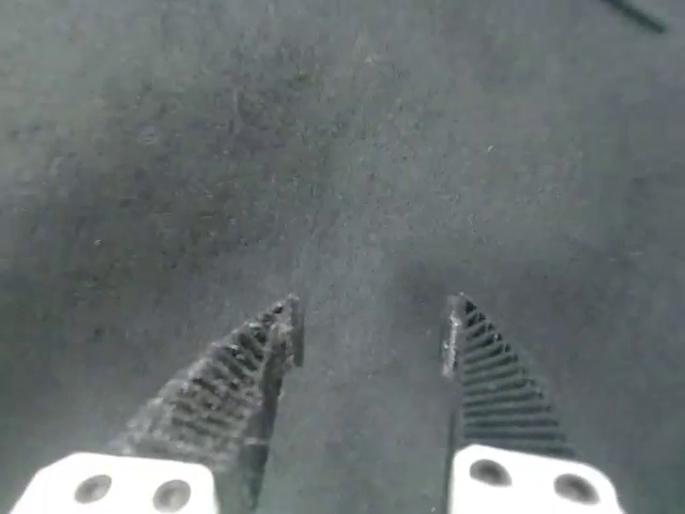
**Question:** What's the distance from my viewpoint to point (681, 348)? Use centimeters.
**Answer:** 19.2 centimeters

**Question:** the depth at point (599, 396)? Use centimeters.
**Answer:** 19.0 centimeters

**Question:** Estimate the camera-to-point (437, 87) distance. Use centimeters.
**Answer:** 18.4 centimeters

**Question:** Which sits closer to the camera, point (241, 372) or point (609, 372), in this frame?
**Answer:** Point (241, 372)

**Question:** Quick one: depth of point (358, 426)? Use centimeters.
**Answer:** 18.4 centimeters

